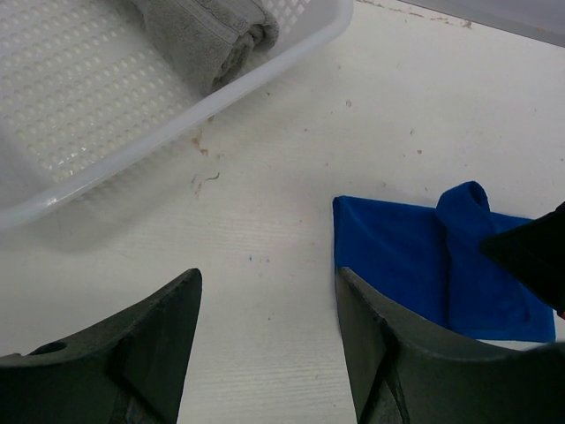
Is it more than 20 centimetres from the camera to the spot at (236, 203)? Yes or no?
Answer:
Yes
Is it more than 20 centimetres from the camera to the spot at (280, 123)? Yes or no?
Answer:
Yes
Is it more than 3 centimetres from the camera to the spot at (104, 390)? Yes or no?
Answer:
Yes
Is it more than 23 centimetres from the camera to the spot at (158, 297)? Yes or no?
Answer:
No
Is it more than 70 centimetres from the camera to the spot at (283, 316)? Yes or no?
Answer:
No
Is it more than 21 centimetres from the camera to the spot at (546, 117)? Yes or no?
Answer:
Yes
